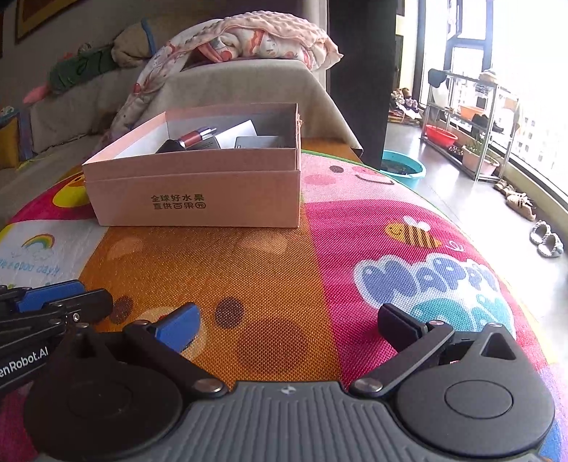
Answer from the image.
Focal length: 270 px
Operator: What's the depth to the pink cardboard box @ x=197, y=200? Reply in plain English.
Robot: 20.6 centimetres, roughly.
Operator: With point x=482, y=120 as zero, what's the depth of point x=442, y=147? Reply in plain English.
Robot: by 62.1 centimetres
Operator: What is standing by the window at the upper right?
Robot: A metal shelf rack
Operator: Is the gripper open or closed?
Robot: The gripper is open, with a wide gap between its fingers.
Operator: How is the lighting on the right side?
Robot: It is very bright, with the daylight from the windows overexposed.
